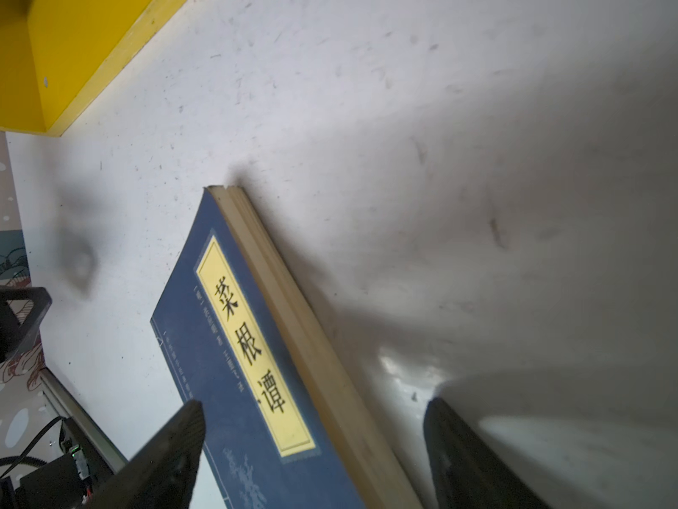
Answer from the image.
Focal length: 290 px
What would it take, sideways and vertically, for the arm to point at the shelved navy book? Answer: Move 1.8cm left and 4.8cm down.
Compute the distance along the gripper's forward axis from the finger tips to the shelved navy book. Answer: Still 1.3cm.
